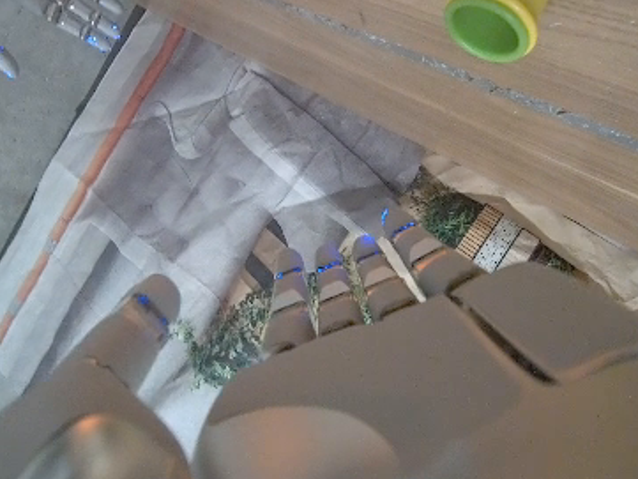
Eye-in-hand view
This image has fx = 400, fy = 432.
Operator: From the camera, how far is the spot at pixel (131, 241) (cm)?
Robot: 80.3 cm
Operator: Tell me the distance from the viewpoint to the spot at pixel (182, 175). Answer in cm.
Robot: 79.5 cm
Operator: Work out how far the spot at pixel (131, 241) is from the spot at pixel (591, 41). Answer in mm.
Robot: 792 mm
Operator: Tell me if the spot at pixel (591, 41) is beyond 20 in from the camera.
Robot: No
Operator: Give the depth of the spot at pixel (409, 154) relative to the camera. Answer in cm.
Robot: 63.6 cm
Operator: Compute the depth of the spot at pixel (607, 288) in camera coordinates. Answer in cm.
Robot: 51.3 cm
